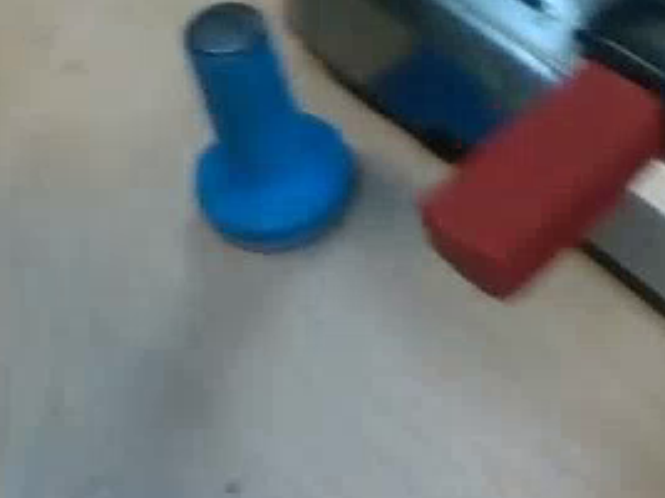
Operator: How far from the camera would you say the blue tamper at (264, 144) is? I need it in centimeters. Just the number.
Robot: 45.5
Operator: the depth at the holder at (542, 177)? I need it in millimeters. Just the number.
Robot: 269
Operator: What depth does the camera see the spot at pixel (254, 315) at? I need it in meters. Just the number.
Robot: 0.460
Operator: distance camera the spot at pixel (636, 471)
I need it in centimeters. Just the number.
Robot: 40.1
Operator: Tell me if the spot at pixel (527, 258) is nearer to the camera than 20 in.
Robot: Yes.
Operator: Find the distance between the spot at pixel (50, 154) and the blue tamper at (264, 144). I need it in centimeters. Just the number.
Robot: 9.8
